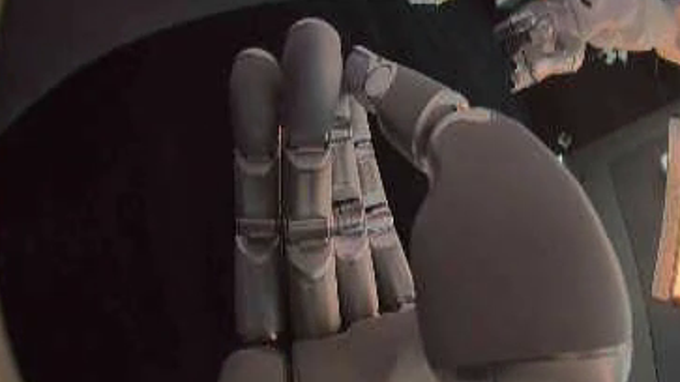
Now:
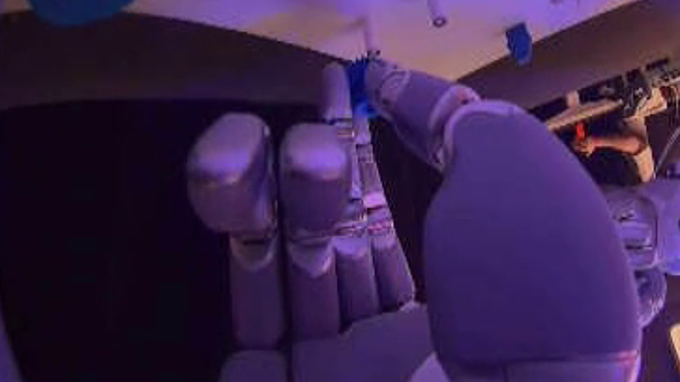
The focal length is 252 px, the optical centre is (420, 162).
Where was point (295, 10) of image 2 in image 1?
out of view
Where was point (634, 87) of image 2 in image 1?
out of view
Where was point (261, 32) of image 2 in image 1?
out of view
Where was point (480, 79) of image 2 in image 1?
out of view
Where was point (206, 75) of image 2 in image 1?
out of view
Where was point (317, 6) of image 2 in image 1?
out of view
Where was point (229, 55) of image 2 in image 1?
out of view
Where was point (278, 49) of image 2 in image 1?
out of view
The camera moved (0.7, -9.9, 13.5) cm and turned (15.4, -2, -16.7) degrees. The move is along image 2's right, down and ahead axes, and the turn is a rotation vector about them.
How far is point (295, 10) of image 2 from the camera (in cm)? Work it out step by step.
Match in image 1: out of view, so can't triangulate
Estimated depth ≈ 11.1 cm
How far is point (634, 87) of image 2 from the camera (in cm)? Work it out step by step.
Match in image 1: out of view, so can't triangulate
Estimated depth ≈ 103.8 cm
